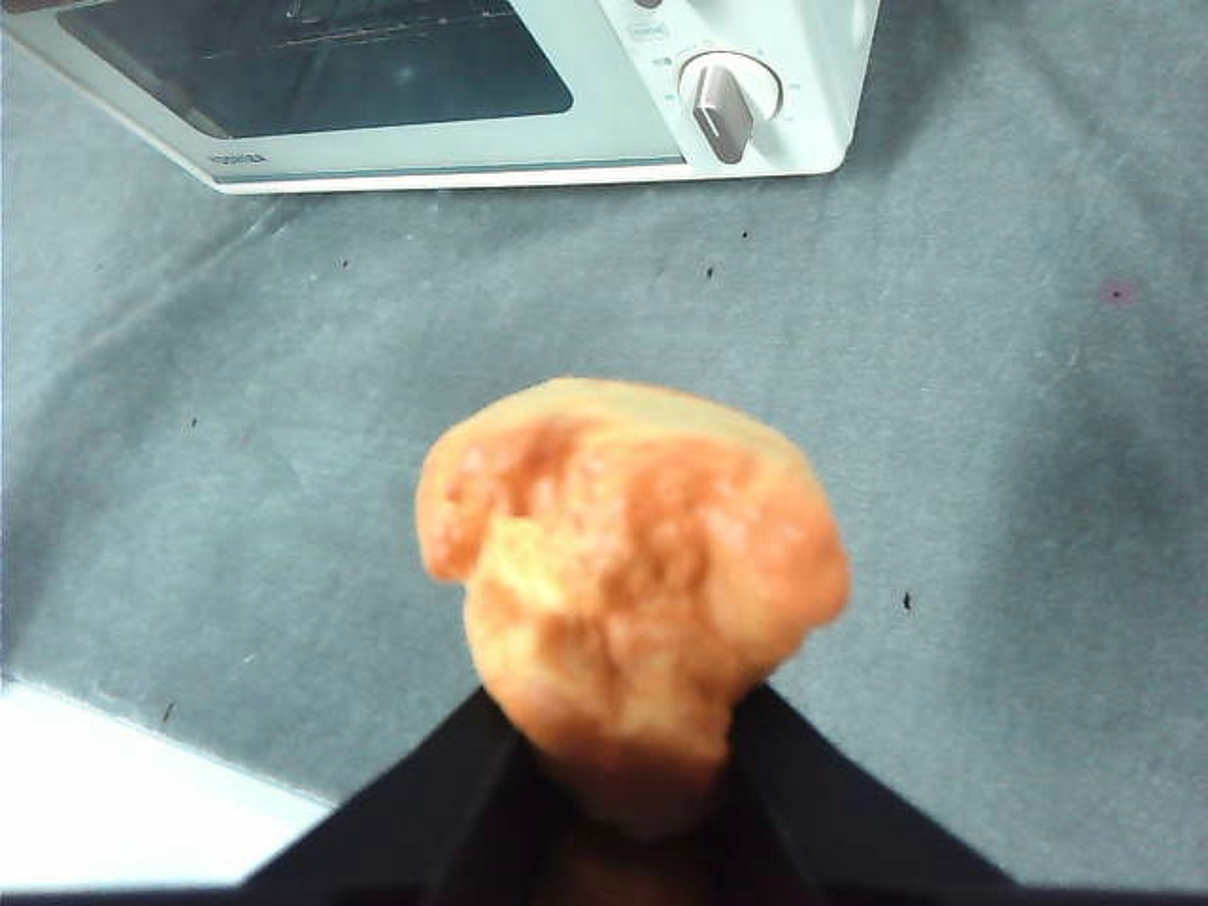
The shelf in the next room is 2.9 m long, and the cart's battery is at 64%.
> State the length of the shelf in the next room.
The shelf in the next room is 2.9 m long.
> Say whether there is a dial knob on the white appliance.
Yes, there is.
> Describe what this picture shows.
A dark gripper holds a golden-brown, bread-like item above a grey-green cloth surface, with a white Toshiba oven at the top.
> Can the hand, opened 100 mm, get around the golden-brown bread at (633, 576)?
Yes.
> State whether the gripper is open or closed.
The gripper is partly closed, with its jaws around an object.
